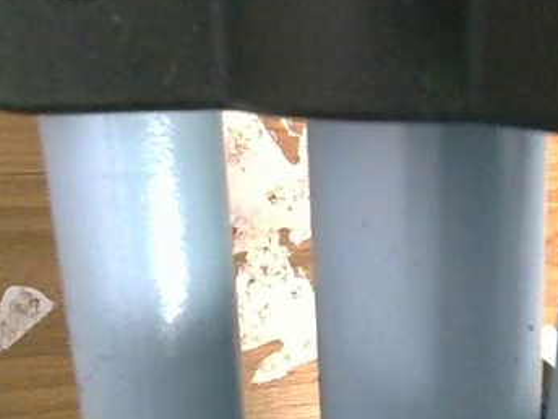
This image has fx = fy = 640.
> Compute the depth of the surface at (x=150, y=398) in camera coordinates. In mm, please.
roughly 65 mm
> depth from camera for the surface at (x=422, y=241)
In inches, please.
roughly 2.2 in
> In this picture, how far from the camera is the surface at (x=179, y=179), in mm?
roughly 62 mm
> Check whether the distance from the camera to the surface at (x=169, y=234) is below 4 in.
yes
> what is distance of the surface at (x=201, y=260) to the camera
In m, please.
roughly 0.065 m
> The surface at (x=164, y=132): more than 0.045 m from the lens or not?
yes
